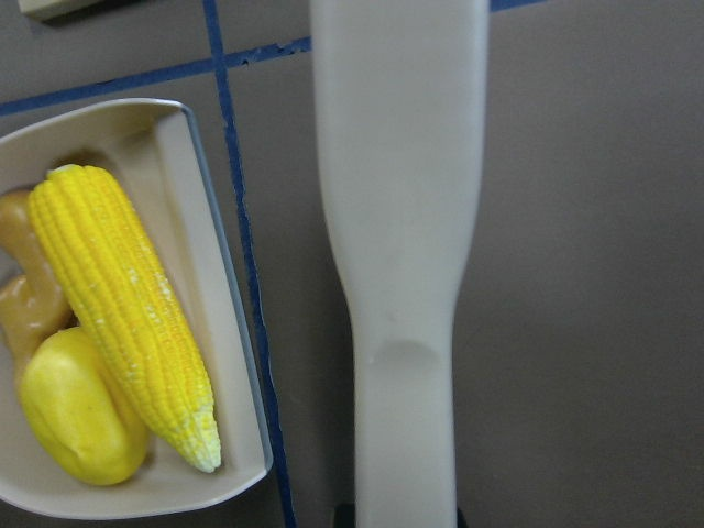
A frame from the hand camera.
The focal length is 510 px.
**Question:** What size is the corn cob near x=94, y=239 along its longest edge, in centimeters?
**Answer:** Roughly 20.5 cm.

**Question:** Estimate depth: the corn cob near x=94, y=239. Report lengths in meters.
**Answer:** Maybe 0.294 m.

